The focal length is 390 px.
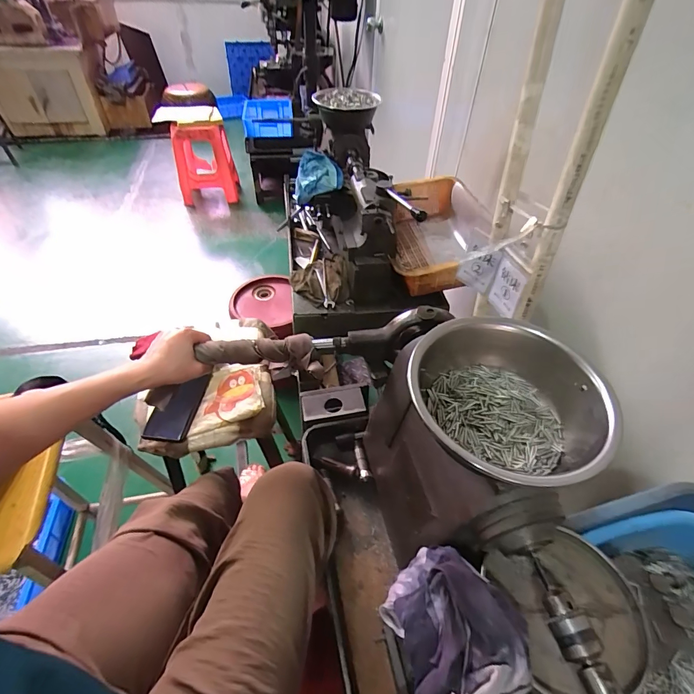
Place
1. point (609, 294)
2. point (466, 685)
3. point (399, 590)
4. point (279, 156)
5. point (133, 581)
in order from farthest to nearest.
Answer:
point (279, 156)
point (609, 294)
point (133, 581)
point (399, 590)
point (466, 685)

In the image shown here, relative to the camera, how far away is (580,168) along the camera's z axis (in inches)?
17.38

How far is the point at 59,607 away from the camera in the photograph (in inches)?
16.14

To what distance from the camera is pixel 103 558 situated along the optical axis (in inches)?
18.67

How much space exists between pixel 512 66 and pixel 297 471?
141.8 centimetres

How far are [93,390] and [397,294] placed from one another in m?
0.680

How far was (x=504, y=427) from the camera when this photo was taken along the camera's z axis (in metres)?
0.382

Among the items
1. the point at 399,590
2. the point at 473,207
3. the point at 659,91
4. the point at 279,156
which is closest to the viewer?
the point at 399,590

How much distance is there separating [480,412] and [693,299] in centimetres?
54.1

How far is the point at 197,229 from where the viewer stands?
8.807 feet

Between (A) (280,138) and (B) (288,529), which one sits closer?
(B) (288,529)

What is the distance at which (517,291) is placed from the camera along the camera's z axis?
58.5 cm

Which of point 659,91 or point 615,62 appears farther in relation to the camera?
point 659,91

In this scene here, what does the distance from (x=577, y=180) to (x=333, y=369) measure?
3.111 feet

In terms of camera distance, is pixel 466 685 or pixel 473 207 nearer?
pixel 466 685

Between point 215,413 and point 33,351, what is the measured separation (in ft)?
5.021

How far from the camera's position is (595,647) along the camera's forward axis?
30.3 cm

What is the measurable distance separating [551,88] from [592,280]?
442 mm

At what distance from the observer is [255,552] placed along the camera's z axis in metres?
0.426

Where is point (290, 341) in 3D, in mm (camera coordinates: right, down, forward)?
(-78, -8, 535)

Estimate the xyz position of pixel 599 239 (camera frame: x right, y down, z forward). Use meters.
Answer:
(0.493, -0.211, 0.755)

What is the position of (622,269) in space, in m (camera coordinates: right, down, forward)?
(0.525, -0.148, 0.737)

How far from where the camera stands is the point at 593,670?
29.7 cm
